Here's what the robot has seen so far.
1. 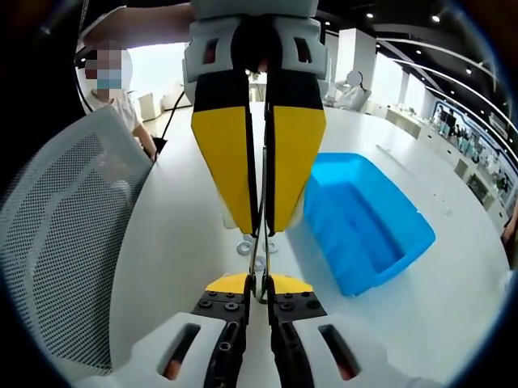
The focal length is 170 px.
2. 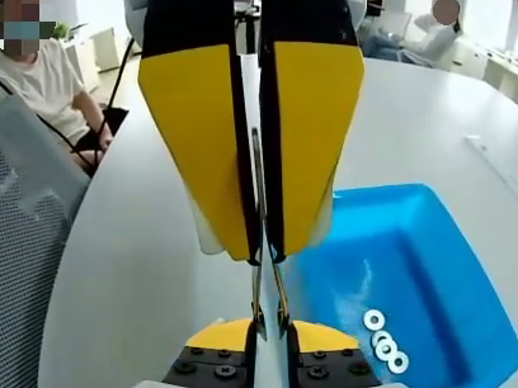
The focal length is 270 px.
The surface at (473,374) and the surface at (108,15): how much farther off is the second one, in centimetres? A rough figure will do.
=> approx. 287 centimetres
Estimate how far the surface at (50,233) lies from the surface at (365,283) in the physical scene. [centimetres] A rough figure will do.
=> approx. 31 centimetres
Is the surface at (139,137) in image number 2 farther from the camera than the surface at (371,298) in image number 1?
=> yes
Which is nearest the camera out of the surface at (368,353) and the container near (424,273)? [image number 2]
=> the surface at (368,353)
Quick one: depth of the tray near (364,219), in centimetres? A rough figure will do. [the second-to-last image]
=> approx. 19 centimetres
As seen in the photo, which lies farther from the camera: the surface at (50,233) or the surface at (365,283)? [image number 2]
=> the surface at (50,233)
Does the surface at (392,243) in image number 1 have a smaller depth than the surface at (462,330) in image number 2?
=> no
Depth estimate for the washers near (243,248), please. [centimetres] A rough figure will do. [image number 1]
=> approx. 16 centimetres
